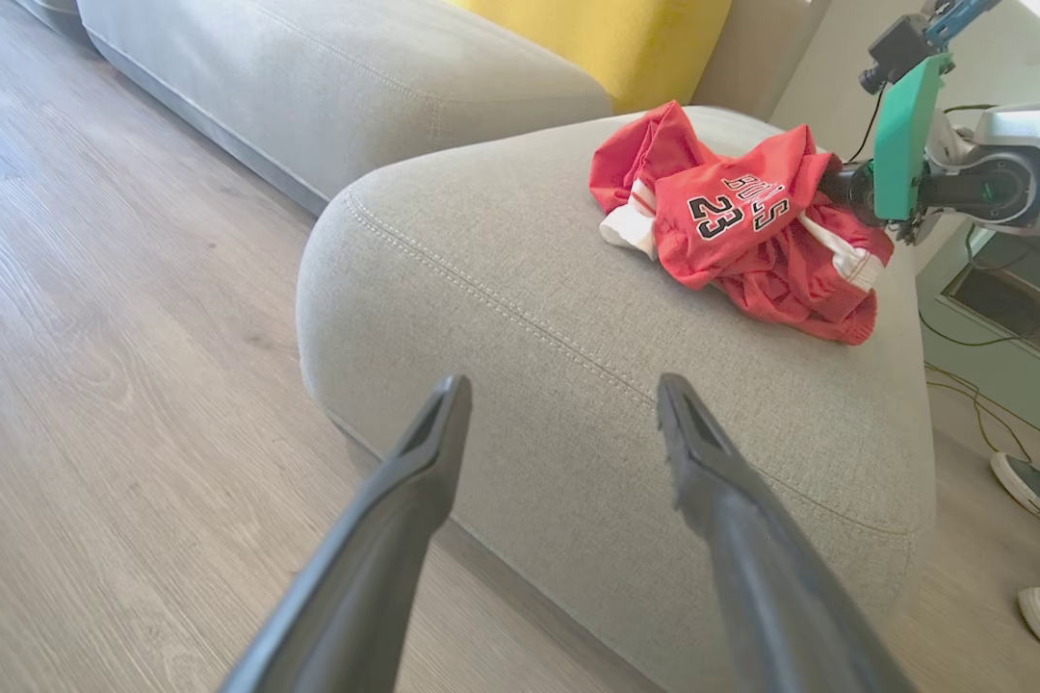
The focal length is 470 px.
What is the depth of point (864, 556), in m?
0.272
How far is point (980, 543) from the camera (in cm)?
76.1
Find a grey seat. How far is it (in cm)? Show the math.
Location: (503, 288)
Edges: (308, 242), (931, 541)
Span in pixels = sqrt((931 - 308)^2 + (541 - 242)^2) = 691 px
Physical span: about 51.1 cm
Distance from the camera = focal length * physical span / span in pixels = 470 * 51.1 / 691 = 34.8 cm
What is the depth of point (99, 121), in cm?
91.0
